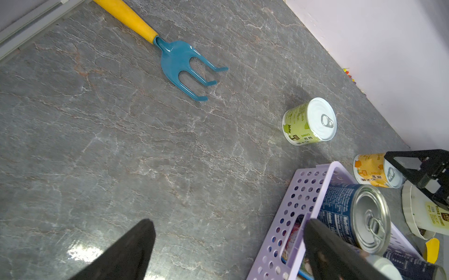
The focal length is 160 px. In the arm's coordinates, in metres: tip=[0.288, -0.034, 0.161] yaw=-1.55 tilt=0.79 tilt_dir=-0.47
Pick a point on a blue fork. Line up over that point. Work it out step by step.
Blue fork: at (179, 65)
Spot straight below the gripper: (182, 195)
Error right in the picture ≈ -0.015 m
Error up in the picture ≈ 0.187 m
Picture right, in the arm's axes = (cos(yaw), sin(yaw)) = (cos(-1.55), sin(-1.55)) = (0.021, -1.000)
Picture up, in the arm's axes = (-sin(yaw), cos(yaw)) = (1.000, 0.021)
Move = error right × picture right + error up × picture up = -0.015 × (0.021, -1.000) + 0.187 × (1.000, 0.021) = (0.187, 0.019) m
New position = tip + move = (0.288, -0.034) + (0.187, 0.019) = (0.475, -0.015) m
Length of the move = √(0.187² + 0.019²) = 0.188 m
Lined up already (within 0.02 m)? 0.188 ≥ 0.02, so no
